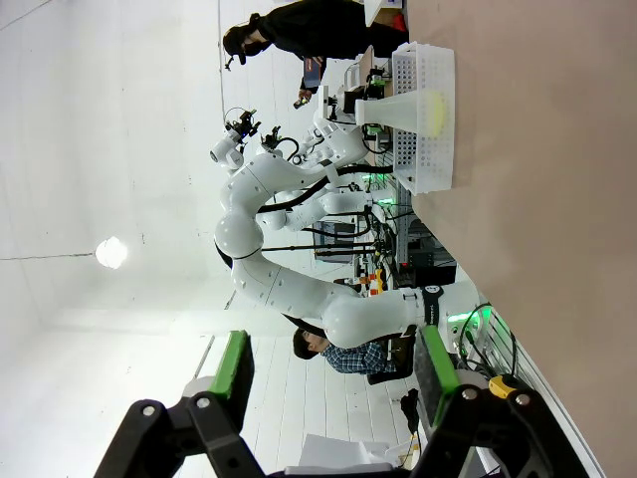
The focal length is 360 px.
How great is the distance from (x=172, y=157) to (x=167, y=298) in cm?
192.9

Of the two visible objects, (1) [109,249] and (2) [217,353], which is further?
(2) [217,353]

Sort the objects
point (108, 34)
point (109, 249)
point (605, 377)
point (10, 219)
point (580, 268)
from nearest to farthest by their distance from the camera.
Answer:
point (605, 377) < point (580, 268) < point (109, 249) < point (10, 219) < point (108, 34)

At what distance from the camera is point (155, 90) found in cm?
412.0

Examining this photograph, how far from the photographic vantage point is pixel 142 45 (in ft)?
12.680

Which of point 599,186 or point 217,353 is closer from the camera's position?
point 599,186

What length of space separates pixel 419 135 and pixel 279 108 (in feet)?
13.466

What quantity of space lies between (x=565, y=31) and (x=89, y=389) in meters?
3.982

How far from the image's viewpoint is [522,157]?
0.389m

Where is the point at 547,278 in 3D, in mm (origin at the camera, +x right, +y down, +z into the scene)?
(256, 40, 348)

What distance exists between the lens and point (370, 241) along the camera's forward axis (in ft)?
9.334

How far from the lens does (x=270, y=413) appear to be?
281.0 cm

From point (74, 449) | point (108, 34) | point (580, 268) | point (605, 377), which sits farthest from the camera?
point (108, 34)

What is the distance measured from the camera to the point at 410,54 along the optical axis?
64.1 centimetres

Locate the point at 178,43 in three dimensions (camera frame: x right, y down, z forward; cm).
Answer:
(-185.3, -260.2, 391.5)

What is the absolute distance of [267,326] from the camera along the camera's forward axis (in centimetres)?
414.2

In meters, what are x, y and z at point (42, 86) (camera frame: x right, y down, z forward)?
(-3.712, -2.092, 3.401)

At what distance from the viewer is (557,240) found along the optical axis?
327 millimetres

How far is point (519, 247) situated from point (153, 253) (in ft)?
17.385

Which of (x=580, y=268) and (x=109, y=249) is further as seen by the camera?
(x=109, y=249)

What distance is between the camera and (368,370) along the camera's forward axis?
2589 millimetres

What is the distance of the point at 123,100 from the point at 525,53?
16.665ft

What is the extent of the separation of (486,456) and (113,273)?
18.920 feet
